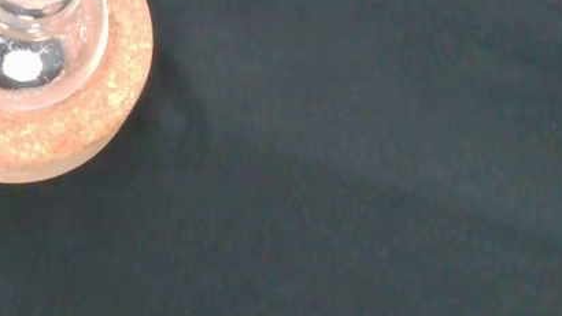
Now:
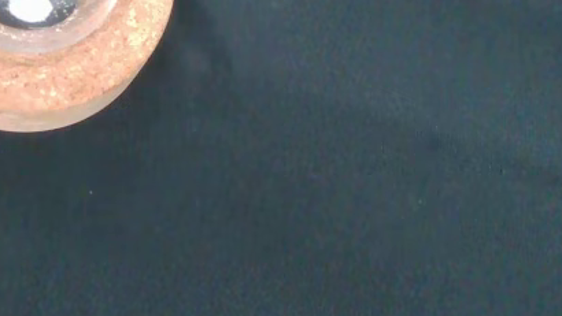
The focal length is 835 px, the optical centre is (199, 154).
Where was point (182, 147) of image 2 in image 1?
[159, 199]
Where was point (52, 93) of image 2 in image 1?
[36, 147]
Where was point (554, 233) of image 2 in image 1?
[513, 286]
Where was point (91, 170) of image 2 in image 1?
[72, 219]
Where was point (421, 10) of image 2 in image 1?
[385, 75]
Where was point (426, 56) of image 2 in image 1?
[390, 118]
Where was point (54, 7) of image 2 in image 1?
[44, 67]
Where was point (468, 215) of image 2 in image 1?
[429, 268]
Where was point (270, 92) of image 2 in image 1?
[243, 149]
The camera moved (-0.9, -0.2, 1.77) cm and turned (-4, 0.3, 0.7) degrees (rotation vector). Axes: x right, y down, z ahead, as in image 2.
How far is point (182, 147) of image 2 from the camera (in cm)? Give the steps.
In image 1: (159, 199)
Lens distortion: small
With the camera's turn undone = (159, 199) rotated by (4, -0.3, -0.7) degrees = (155, 141)
Shift in x = 155 − 182 = -27 px
Pixels from centre = 155 − 199 = -44 px
Depth = (focal length × move right − pixels from centre × move ahead) ÷ shift = (835 × (-0.9) − (-44) × 1.77) ÷ (-27) = (-751.5 − (-77.88)) ÷ (-27) = -673.62 ÷ (-27) = 24.9 cm
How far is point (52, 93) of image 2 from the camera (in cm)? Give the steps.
In image 1: (36, 147)
Lens distortion: small
With the camera's turn undone = (36, 147) rotated by (4, -0.3, -0.7) degrees = (31, 91)
Shift in x = 31 − 52 = -21 px
Pixels from centre = 31 − 199 = -168 px
Depth = (focal length × move right − pixels from centre × move ahead) ÷ shift = (835 × (-0.9) − (-168) × 1.77) ÷ (-21) = (-751.5 − (-297.36)) ÷ (-21) = -454.14 ÷ (-21) = 21.6 cm
